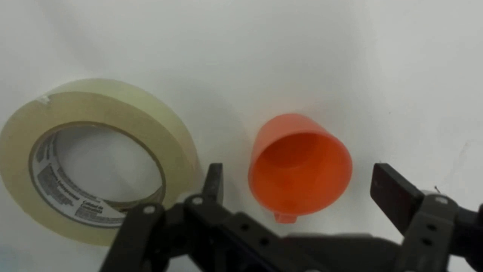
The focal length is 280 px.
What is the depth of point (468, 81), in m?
0.182
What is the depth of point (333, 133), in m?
0.194
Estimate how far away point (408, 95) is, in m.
0.184
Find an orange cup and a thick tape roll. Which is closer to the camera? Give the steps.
Orange cup: pixel (300, 165), depth ≈ 20.1 cm
Thick tape roll: pixel (96, 102), depth ≈ 15.1 cm
Comparison: 15.1 < 20.1
Closer to the camera: thick tape roll
